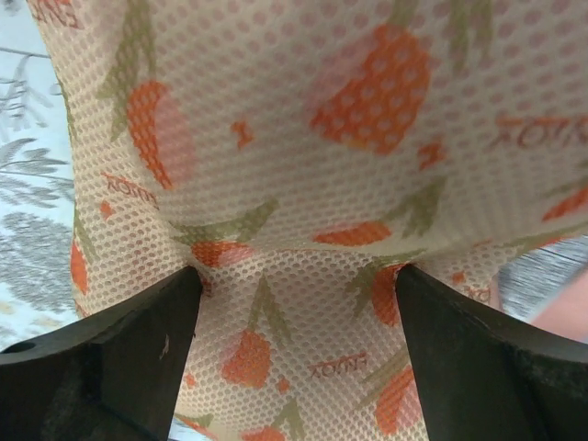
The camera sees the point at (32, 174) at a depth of 0.169 meters.
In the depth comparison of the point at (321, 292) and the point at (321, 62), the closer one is the point at (321, 62).
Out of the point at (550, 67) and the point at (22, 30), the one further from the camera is the point at (22, 30).
